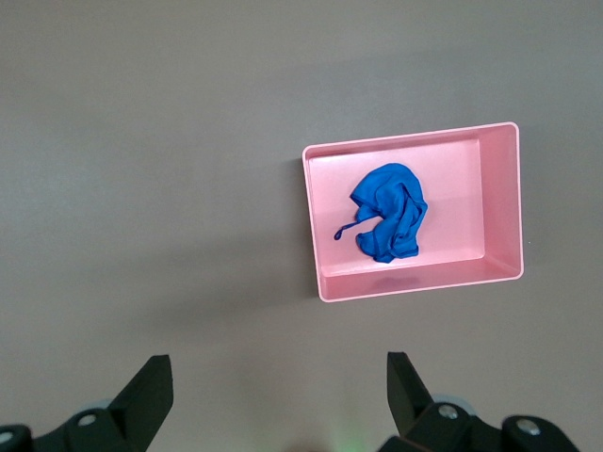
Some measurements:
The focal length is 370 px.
How far are the pink bin at pixel (x=313, y=226) and the blue trash at pixel (x=390, y=212) from each other in centimetres? -> About 14.0 cm.
What's the spatial distance between the spot at pixel (x=443, y=331) and the spot at pixel (x=380, y=69) in centimetres? -> About 49.2 cm.
From where this photo was taken, how far away is the blue trash at pixel (x=390, y=212) in centimetres? -> About 61.8 cm.
For the log: distance between the spot at pixel (x=276, y=279) and the spot at pixel (x=43, y=73) in centimetres? -> About 53.3 cm.
Along the viewing direction, how far away is the pink bin at pixel (x=313, y=226) in centimetres? -> About 57.7 cm.
How far does the spot at pixel (x=228, y=326) lie from the point of view of this shot in centimetres? -> About 68.4 cm.
i need the depth for the spot at pixel (x=380, y=69)
Answer in centimetres. -> About 61.6 cm.
Camera-to-spot at pixel (x=443, y=331) range in centimetres? -> About 68.9 cm.
